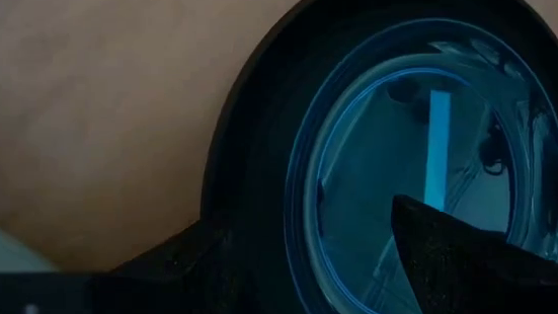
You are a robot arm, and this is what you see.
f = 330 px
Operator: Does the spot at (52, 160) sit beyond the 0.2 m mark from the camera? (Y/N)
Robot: N
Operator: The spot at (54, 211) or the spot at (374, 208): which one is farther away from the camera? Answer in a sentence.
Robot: Comparing the spot at (374, 208) and the spot at (54, 211), the more distant object is the spot at (374, 208).
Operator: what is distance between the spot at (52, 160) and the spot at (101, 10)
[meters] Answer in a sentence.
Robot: The distance separating the spot at (52, 160) and the spot at (101, 10) is roughly 0.056 m.
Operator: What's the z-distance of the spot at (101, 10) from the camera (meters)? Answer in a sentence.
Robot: Looking through the camera, the spot at (101, 10) is about 0.119 m away.
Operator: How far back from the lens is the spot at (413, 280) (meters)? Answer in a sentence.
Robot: The distance between the lens and the spot at (413, 280) is 0.090 m.
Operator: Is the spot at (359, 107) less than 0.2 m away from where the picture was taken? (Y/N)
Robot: Y
